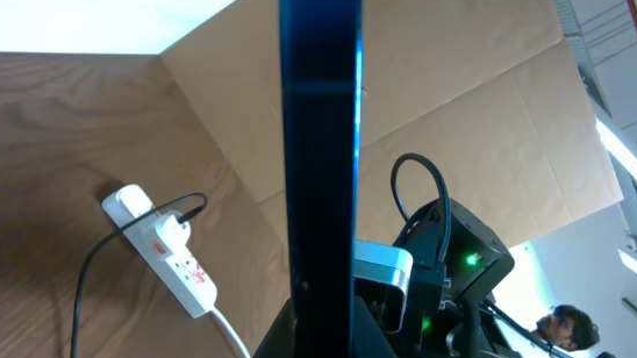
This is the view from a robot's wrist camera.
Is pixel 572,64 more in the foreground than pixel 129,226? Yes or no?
No
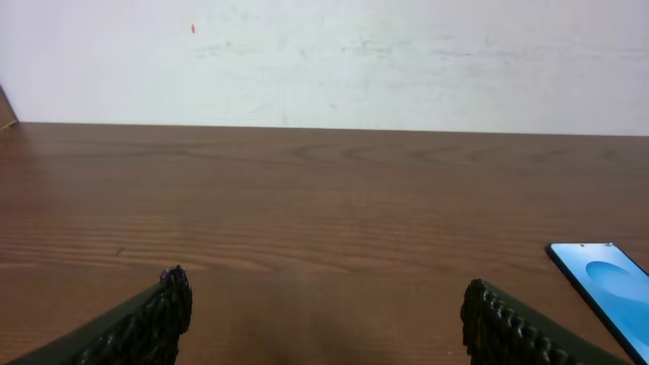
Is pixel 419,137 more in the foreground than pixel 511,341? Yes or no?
No
